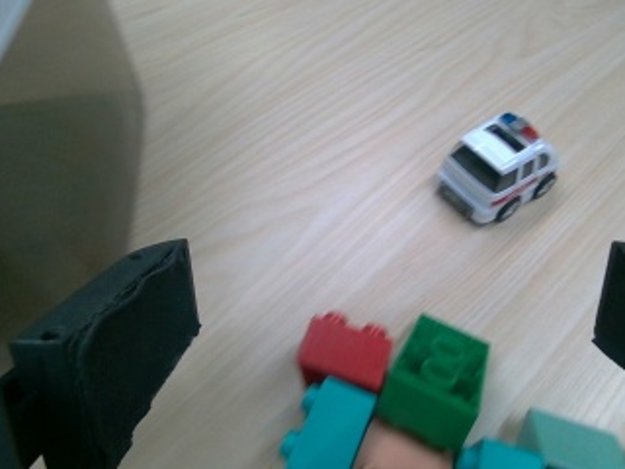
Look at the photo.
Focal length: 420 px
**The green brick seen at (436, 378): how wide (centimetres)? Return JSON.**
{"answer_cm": 3.1}

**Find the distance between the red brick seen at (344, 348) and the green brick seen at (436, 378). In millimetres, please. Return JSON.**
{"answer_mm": 35}

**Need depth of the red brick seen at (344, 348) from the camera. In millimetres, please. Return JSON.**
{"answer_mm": 152}

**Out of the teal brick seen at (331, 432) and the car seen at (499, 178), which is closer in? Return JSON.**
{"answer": "teal brick"}

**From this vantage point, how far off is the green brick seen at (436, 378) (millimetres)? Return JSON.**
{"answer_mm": 152}

